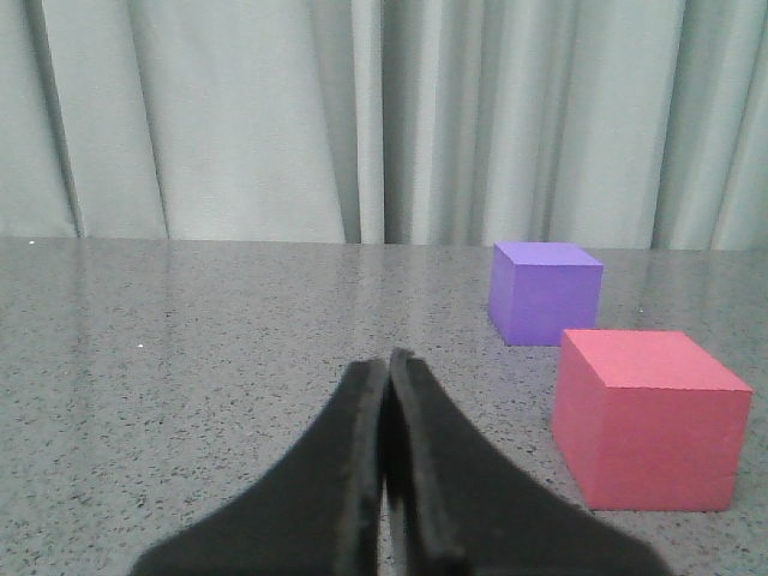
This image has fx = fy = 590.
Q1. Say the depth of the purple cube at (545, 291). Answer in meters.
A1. Somewhere near 0.401 m.

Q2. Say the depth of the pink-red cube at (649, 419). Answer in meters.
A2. Somewhere near 0.241 m.

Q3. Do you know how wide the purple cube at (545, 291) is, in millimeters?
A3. The purple cube at (545, 291): about 81 mm.

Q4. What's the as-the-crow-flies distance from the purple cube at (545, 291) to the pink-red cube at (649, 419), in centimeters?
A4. roughly 16.6 cm

